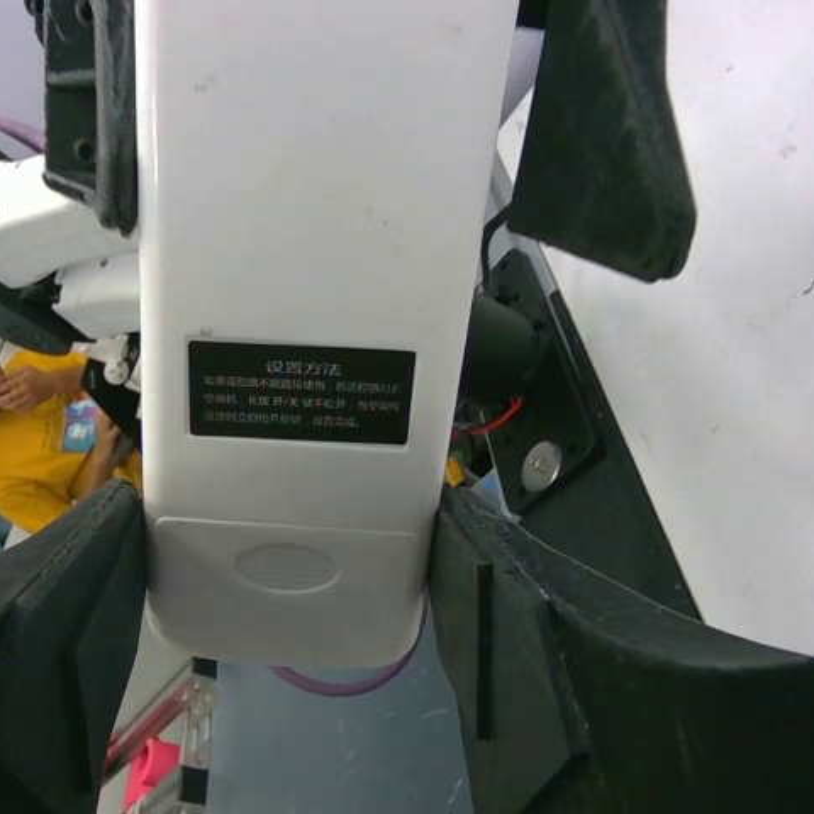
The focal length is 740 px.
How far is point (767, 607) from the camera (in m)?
0.281
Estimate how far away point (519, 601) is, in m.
0.094
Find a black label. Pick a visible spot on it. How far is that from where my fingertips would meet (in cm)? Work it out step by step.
Where the fingertips would meet: at (288, 496), depth ≈ 14.9 cm
Black label: at (270, 390), depth ≈ 12.1 cm
Forward = object depth - fingertip depth = 12.1 - 14.9 = -2.8 cm
Right of the fingertips ≈ -0.2 cm
Down from the fingertips ≈ -2.1 cm
Total distance = √(forward² + right² + down²) = √((-2.8)² + (-0.2)² + (-2.1)²) = 3.5 cm
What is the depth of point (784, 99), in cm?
36.8
